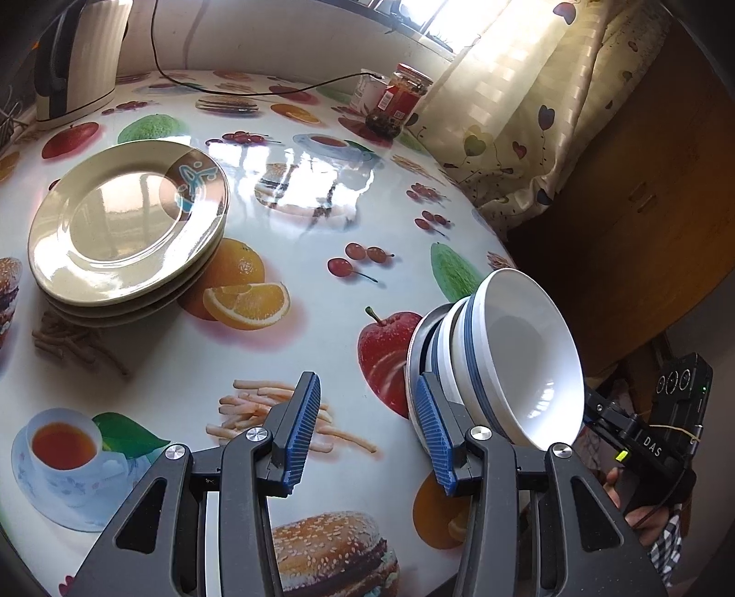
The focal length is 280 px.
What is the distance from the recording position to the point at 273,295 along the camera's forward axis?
0.174m

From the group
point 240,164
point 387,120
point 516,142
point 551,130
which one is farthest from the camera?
point 516,142

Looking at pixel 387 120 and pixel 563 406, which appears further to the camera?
pixel 387 120

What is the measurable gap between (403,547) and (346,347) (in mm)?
135

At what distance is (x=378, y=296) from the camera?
0.216 m

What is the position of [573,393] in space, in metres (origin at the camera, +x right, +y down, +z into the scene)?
(0.137, 0.056, 0.143)

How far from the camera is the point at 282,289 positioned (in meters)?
0.180

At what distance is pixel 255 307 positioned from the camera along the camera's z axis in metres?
0.164

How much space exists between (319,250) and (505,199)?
1.861 ft

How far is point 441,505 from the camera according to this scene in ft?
0.480

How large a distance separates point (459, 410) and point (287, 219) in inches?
7.49

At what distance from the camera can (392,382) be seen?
18.2 cm

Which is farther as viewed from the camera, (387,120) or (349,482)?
(387,120)

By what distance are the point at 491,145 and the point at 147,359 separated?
26.39 inches

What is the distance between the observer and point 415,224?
29.9cm

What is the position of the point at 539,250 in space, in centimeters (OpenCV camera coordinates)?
(65.4, -21.8, 89.8)

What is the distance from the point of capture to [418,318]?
225 mm

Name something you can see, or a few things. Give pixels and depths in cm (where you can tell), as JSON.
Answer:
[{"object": "kettle", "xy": [78, 55]}, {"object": "red-labelled jar", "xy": [400, 99], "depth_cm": 36.1}, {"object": "wooden cabinet", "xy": [643, 207]}]
